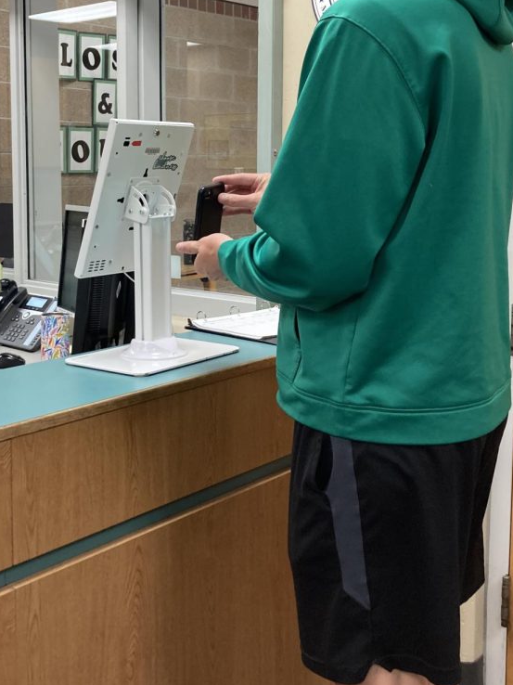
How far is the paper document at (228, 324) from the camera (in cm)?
194.7
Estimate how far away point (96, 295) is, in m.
1.85
